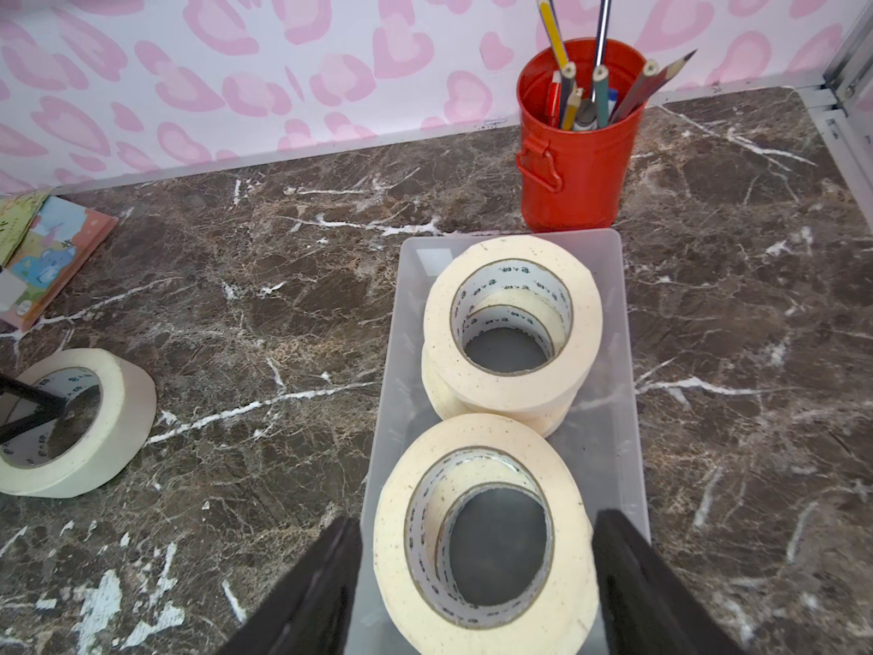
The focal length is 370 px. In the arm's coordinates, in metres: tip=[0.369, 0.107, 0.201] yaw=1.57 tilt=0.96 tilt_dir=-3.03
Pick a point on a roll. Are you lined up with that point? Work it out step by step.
Roll: pixel (478, 453)
Spot straight below the gripper: (512, 537)
Error right in the image ≈ -0.015 m
Error up in the image ≈ 0.042 m
Image right, in the arm's axes = (cos(yaw), sin(yaw)) = (cos(1.57), sin(1.57)) = (0.001, 1.000)
Image up, in the arm's axes = (-sin(yaw), cos(yaw)) = (-1.000, 0.001)
Move = error right × image right + error up × image up = -0.015 × (0.001, 1.000) + 0.042 × (-1.000, 0.001) = (-0.042, -0.015) m
Target = tip + move = (0.369, 0.107) + (-0.042, -0.015) = (0.327, 0.092) m
Length of the move = √((-0.042)² + (-0.015)²) = 0.045 m
Lined up (within 0.02 m)? 0.045 ≥ 0.02, so no
